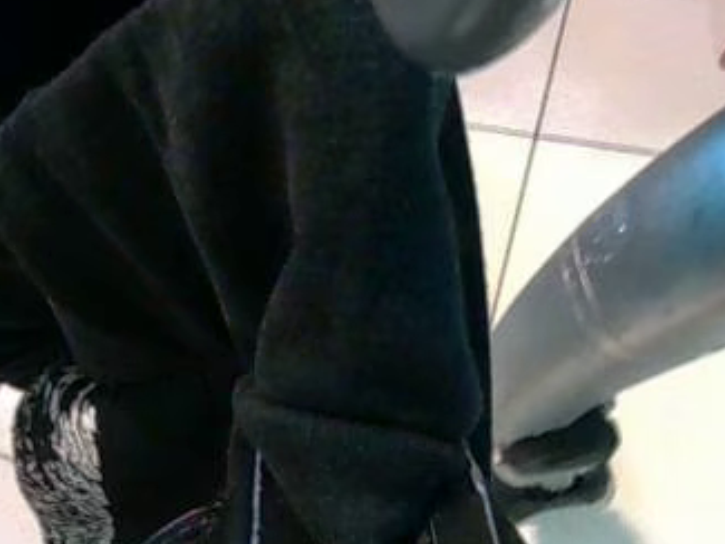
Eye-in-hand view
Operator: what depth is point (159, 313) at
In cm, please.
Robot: About 11.7 cm from the camera.
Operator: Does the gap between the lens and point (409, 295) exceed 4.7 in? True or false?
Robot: false
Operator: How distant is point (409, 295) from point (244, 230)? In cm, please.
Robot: It's about 2.5 cm.
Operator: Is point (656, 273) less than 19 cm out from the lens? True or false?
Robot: false
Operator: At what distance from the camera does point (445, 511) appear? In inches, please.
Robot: About 3.1 in.
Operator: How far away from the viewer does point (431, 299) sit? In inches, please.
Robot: Somewhere near 3.0 in.
